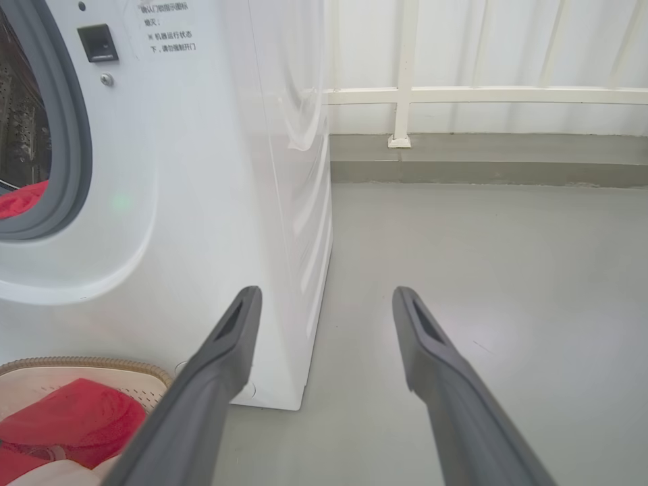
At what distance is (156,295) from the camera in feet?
1.10

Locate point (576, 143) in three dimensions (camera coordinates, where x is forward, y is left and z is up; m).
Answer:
(1.094, -0.815, 0.321)

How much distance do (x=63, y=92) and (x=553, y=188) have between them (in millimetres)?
1157

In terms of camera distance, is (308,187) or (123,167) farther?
(308,187)

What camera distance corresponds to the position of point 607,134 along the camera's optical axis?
1156mm

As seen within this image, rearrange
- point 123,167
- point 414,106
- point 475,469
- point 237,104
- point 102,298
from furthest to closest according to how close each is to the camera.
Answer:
point 414,106 > point 102,298 > point 123,167 > point 237,104 > point 475,469

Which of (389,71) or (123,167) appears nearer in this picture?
(123,167)

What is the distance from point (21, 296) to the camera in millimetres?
376

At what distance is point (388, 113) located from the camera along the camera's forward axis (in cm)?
118.2

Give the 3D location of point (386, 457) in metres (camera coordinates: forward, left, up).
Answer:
(0.420, -0.083, -0.287)

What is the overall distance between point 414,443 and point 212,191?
41.8 centimetres

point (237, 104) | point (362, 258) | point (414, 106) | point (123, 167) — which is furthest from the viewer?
point (414, 106)

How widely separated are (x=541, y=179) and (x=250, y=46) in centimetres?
104.9

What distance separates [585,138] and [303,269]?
1.19 metres

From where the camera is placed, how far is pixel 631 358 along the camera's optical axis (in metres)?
0.52

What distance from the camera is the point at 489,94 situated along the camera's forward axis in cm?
104.3

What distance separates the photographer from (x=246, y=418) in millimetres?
471

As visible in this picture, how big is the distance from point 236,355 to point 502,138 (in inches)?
51.59

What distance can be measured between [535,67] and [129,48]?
120.8cm

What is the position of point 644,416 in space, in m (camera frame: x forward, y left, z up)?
(0.445, -0.461, -0.248)

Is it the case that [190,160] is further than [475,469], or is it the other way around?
[190,160]

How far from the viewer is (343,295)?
2.219ft

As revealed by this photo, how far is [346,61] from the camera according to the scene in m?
1.11
